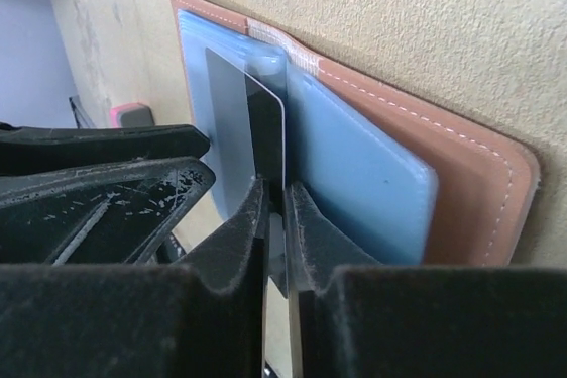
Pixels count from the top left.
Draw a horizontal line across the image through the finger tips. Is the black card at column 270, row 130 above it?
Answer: yes
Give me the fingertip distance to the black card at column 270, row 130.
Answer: 22 mm
